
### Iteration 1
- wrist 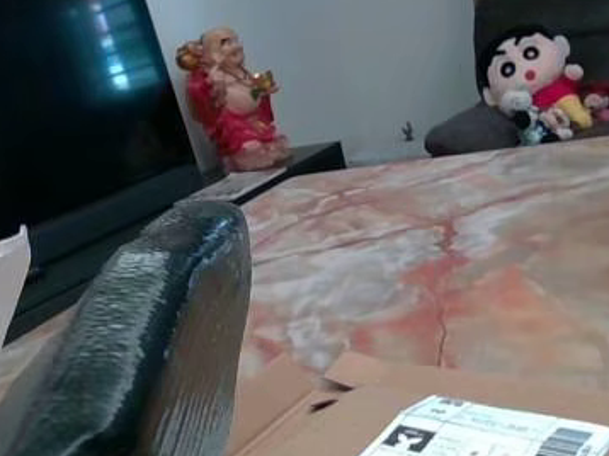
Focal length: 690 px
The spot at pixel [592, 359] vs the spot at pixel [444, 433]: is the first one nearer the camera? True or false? false
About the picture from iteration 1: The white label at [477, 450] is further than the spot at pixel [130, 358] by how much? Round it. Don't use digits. nine inches

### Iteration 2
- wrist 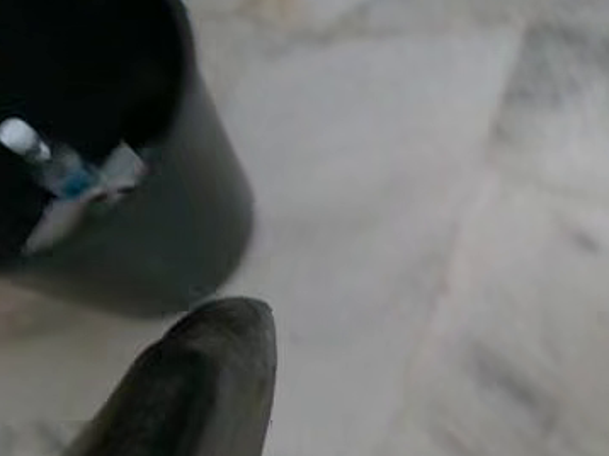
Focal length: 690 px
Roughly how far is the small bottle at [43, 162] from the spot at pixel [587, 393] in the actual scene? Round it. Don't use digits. twenty-four inches
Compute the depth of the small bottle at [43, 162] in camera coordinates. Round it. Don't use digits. thirty inches

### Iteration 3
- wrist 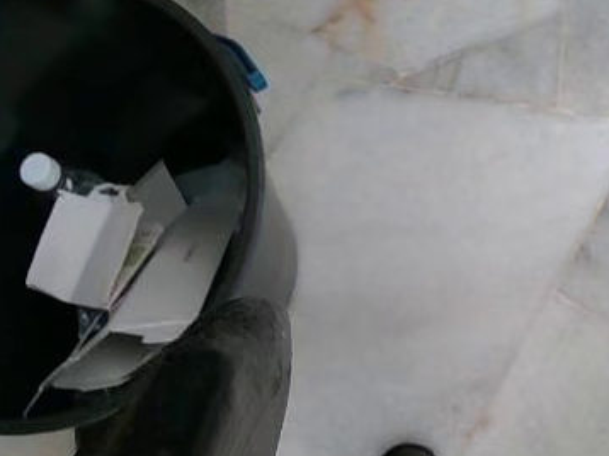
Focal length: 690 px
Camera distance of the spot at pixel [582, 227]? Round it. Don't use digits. twenty-five inches
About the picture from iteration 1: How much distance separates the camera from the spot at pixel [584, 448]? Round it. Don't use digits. eleven inches
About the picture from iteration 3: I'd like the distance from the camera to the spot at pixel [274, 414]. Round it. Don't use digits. four inches
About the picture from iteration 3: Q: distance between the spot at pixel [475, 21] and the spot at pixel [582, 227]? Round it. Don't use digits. nine inches
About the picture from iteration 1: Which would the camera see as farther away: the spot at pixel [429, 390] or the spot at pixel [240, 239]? the spot at pixel [429, 390]
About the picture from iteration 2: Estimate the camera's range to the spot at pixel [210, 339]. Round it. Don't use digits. three inches
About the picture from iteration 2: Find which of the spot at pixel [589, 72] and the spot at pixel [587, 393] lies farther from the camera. the spot at pixel [589, 72]
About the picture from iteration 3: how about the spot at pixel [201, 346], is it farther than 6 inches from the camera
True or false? false
